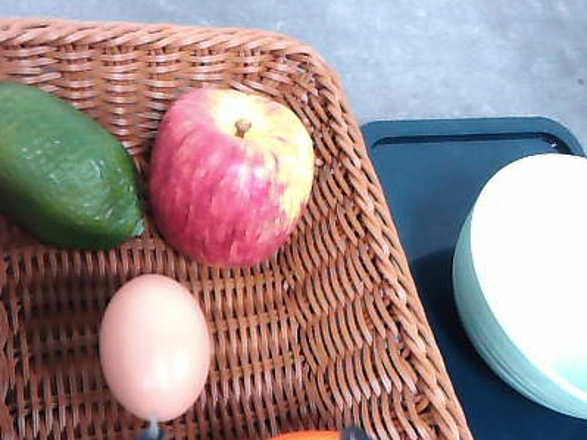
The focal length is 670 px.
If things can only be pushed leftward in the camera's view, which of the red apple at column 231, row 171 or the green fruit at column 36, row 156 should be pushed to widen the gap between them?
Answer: The green fruit.
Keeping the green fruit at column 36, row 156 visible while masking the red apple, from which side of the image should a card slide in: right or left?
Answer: Right.
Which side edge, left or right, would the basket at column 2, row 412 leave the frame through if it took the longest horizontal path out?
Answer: Right.
